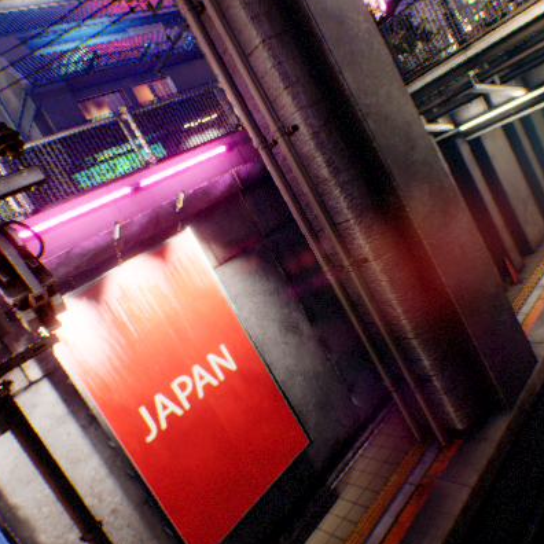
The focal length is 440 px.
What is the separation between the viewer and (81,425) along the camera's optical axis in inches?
259

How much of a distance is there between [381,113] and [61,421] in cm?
705

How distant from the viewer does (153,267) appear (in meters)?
6.90

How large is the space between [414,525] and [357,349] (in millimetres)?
3758

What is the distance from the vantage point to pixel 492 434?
780cm

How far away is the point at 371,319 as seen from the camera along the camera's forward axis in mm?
8321

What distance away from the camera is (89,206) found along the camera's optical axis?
7.28 metres

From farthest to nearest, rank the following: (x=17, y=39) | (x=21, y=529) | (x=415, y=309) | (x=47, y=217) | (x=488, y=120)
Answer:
(x=17, y=39)
(x=488, y=120)
(x=415, y=309)
(x=47, y=217)
(x=21, y=529)

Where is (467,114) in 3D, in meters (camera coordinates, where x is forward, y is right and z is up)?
(11.03, 4.94, 3.98)

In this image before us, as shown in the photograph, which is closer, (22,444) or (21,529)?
(22,444)

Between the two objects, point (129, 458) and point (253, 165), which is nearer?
point (129, 458)

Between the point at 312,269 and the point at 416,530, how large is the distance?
16.7 feet

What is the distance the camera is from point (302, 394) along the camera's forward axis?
351 inches

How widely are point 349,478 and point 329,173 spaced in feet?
19.2

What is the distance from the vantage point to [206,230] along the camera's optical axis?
8.27 metres

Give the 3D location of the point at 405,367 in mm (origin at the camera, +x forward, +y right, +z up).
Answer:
(7834, 2375, -1688)

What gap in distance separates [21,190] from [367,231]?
5986 mm

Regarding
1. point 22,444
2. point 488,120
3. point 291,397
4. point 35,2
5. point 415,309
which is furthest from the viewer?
point 35,2

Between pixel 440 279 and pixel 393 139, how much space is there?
259 centimetres

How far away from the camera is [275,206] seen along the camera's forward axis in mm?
9288

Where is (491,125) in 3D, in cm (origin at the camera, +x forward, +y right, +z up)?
(1211, 606, 405)

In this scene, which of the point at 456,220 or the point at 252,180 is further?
the point at 252,180

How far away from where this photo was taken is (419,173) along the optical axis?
784 centimetres
